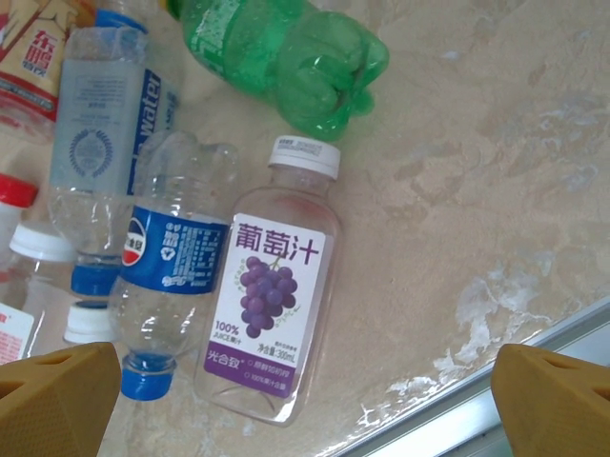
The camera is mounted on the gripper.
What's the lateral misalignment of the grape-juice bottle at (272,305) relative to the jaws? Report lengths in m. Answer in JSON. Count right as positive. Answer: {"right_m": -0.019}
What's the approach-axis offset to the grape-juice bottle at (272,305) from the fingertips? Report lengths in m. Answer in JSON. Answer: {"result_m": 0.095}
